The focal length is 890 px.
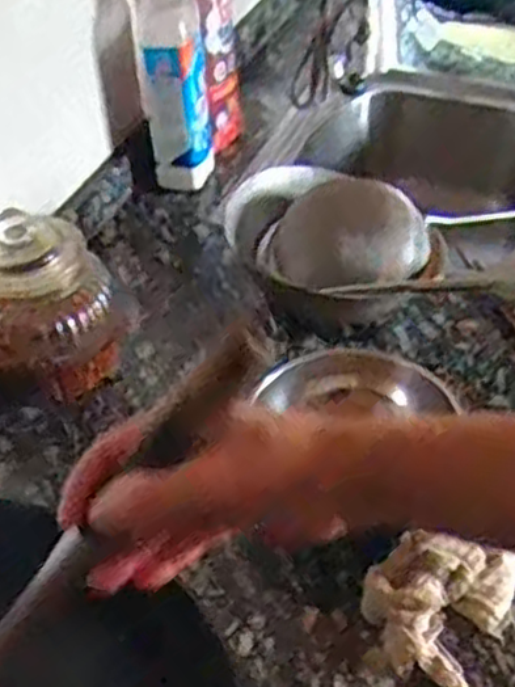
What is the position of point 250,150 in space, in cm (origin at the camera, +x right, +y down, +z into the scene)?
(-0.7, -26.2, 129.3)

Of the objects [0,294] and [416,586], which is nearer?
[416,586]

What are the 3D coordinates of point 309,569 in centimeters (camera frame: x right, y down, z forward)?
(4.1, 17.9, 69.1)

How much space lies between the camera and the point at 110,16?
1.098m

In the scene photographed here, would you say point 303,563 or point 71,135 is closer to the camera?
point 303,563

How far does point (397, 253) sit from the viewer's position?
933mm

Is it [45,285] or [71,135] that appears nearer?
[45,285]

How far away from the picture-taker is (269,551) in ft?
2.286

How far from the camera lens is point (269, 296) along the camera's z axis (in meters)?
0.929

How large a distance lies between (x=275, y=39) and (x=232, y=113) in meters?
0.370

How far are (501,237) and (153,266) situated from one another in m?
0.434

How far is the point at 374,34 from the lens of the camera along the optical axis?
1203 mm

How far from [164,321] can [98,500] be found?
573 millimetres

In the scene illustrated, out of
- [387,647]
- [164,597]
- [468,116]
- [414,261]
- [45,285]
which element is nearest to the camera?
[164,597]

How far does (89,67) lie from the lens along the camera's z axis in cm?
109.3

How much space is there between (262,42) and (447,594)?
111.5 centimetres

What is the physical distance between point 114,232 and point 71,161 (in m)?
0.093

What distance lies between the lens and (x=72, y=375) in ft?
2.665

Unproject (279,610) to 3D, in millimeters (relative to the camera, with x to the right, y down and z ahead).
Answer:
(17, 206, 668)

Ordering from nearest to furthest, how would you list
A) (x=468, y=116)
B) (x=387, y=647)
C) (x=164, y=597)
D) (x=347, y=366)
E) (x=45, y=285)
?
(x=164, y=597)
(x=387, y=647)
(x=347, y=366)
(x=45, y=285)
(x=468, y=116)

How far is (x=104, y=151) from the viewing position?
1129 millimetres

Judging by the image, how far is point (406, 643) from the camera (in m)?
0.628

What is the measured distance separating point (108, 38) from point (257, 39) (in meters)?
0.459
